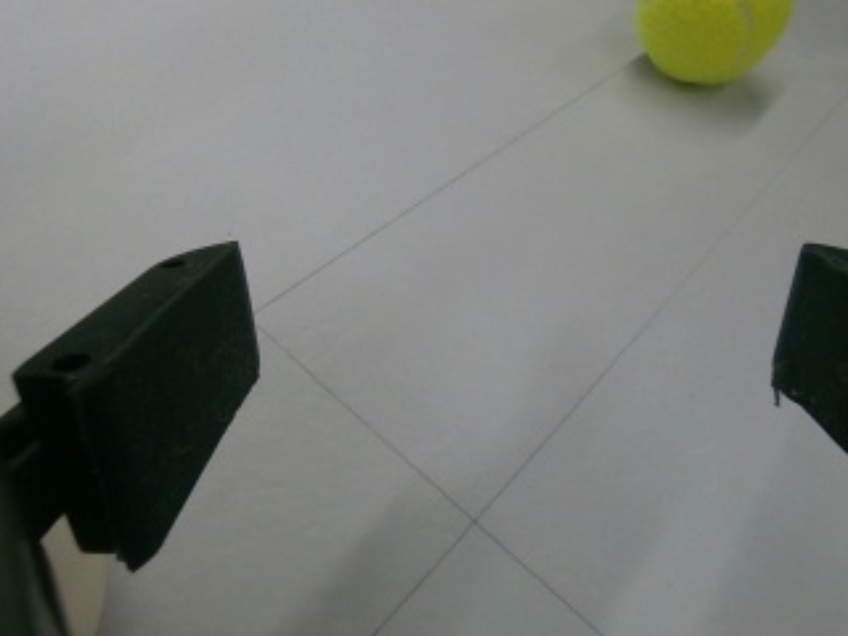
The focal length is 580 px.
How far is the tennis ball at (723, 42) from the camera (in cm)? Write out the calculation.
Physical size: about 5.3 cm
Opposite edges: (645, 42), (772, 42)
Size in the image = 772 - 645 = 127 px
Depth = focal length * physical size / size in the image = 580 * 5.3 / 127 = 24.2 cm
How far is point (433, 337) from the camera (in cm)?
16.9
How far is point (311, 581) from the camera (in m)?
0.124
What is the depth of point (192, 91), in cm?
24.1
